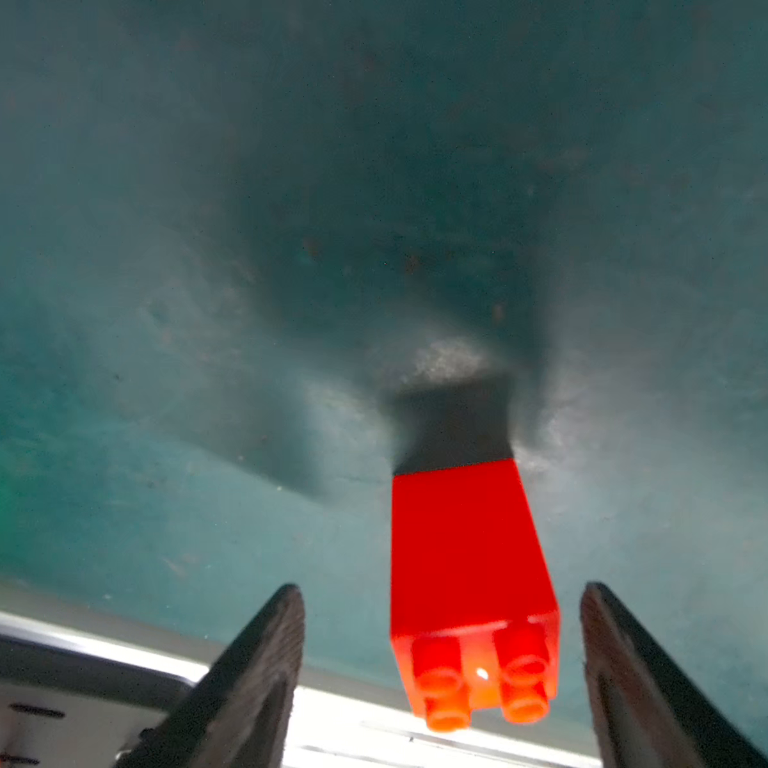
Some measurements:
Question: Starting from the current fingertip position, how should the arm move in the gripper frame to reach the small red brick at column 471, row 585? Give it in mm. Count right and down and forward as positive.
Answer: [+6, -14, -4]

